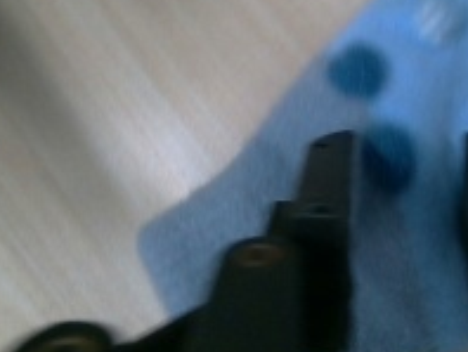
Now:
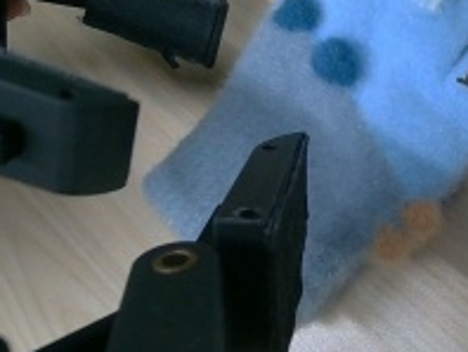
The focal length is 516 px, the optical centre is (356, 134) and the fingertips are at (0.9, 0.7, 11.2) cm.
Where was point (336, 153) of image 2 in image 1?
[377, 269]
